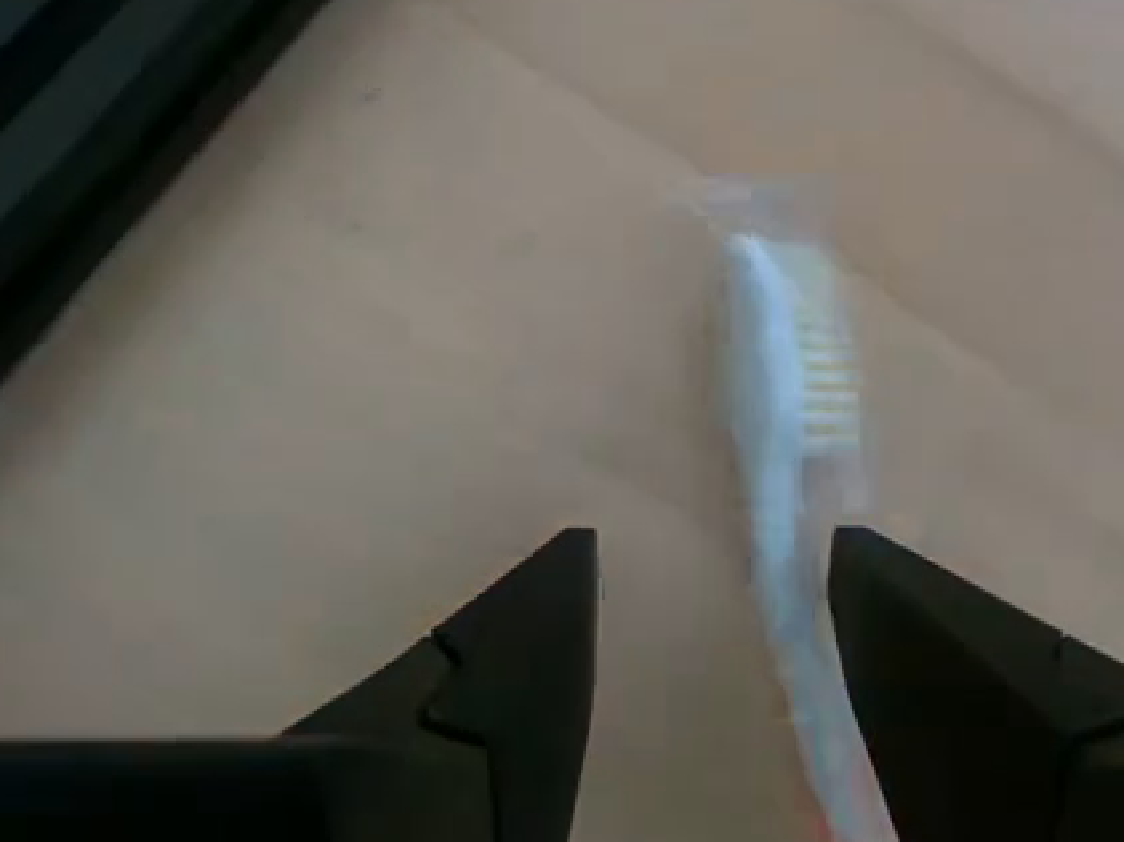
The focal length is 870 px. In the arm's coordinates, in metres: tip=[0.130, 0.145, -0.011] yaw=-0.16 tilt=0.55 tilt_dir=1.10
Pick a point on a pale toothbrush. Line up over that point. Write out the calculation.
Pale toothbrush: pixel (784, 424)
Going straight down, the gripper lands at: (699, 555)
Offset right in the image ≈ 0.011 m
Offset up in the image ≈ 0.018 m
Image right, in the arm's axes = (cos(yaw), sin(yaw)) = (cos(-0.16), sin(-0.16)) = (0.987, -0.159)
Image up, in the arm's axes = (-sin(yaw), cos(yaw)) = (0.159, 0.987)
Move = offset right × image right + offset up × image up = 0.011 × (0.987, -0.159) + 0.018 × (0.159, 0.987) = (0.014, 0.016) m
Goal = tip + move = (0.130, 0.145) + (0.014, 0.016) = (0.144, 0.161) m
Distance to move = √(0.014² + 0.016²) = 0.021 m
Lined up before the move (within 0.02 m)? 0.021 ≥ 0.02, so no
